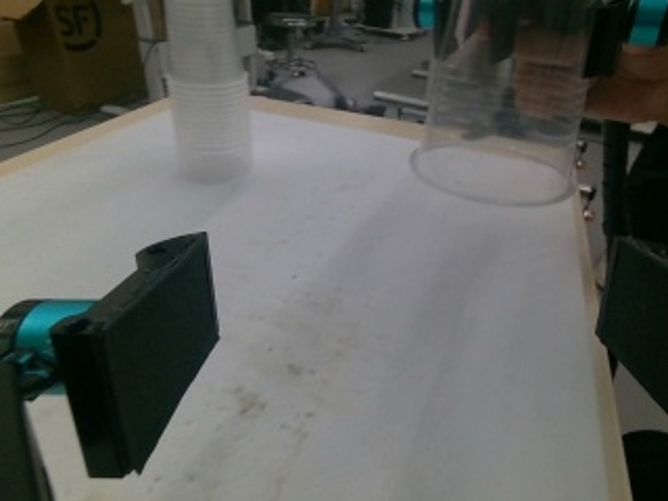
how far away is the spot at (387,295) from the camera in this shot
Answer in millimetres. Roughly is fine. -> 318
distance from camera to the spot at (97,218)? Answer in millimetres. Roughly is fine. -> 395
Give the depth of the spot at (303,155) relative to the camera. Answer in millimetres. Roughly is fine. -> 535
